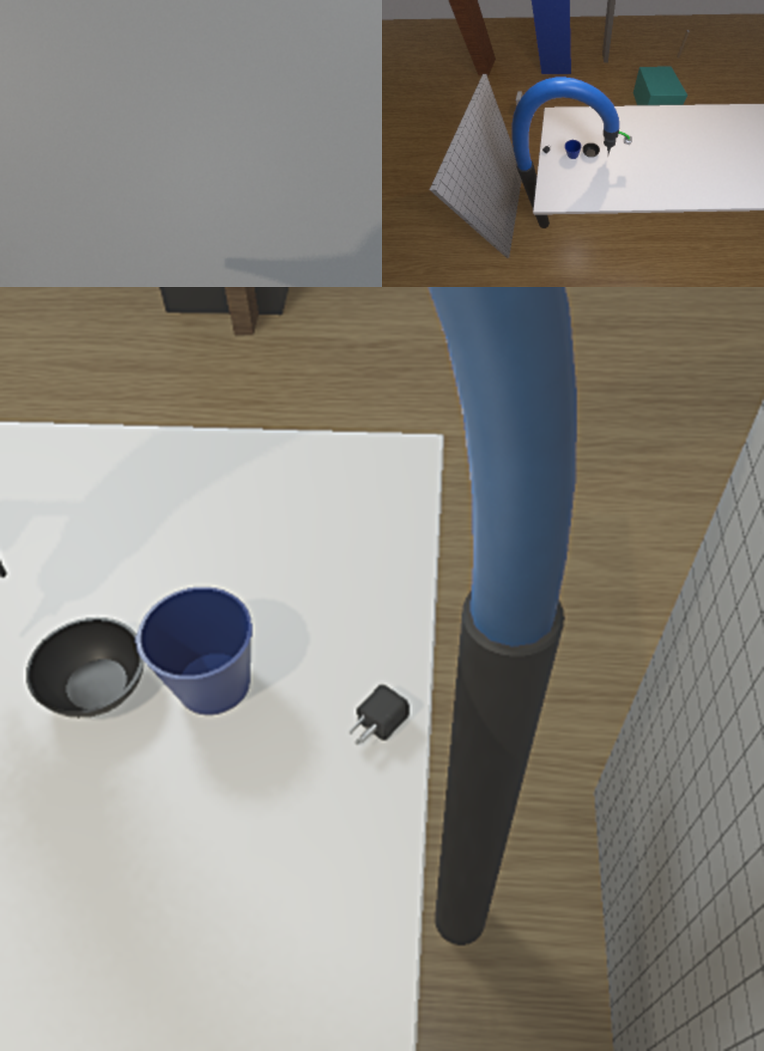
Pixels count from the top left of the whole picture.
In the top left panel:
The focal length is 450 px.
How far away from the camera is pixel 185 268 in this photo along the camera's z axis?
0.572 feet

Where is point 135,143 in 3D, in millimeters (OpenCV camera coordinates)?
(-20, 0, 166)

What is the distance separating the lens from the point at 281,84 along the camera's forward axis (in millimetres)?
161

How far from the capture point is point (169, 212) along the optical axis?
0.170 metres

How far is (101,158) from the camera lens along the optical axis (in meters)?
0.167

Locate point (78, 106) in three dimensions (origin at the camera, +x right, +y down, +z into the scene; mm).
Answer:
(-39, -13, 164)

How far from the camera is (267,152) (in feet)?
0.542

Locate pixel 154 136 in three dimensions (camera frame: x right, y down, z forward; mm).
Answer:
(-13, -2, 165)

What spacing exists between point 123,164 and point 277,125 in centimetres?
5.8

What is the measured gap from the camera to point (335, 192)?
167 mm

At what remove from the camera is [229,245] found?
6.78 inches

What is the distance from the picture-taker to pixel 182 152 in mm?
166

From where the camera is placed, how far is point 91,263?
17.5 cm
